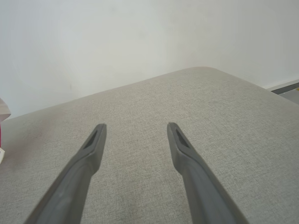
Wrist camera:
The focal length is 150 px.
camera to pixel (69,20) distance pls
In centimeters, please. 49.3cm
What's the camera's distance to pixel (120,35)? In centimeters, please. 54.8cm
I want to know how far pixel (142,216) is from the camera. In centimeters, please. 14.9cm
